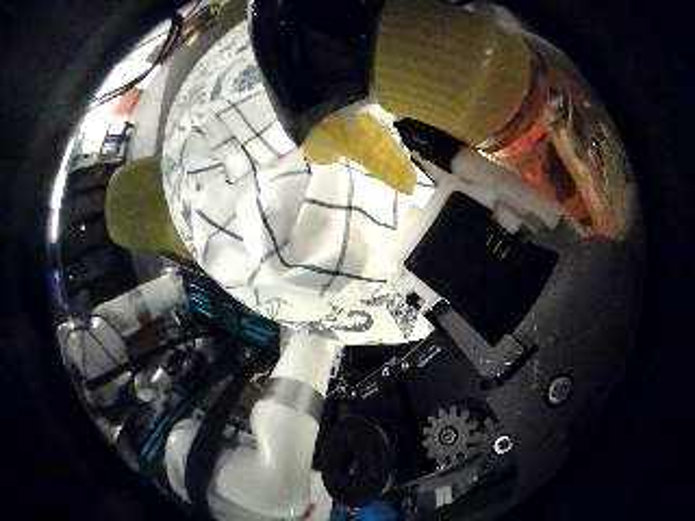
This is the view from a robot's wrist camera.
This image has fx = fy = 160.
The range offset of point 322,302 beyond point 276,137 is 98 mm.
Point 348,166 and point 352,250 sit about 92 mm from each other.
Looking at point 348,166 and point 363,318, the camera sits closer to point 348,166.
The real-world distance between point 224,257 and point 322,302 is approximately 150 mm.
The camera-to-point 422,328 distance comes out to 228 mm.
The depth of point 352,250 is 124 mm.
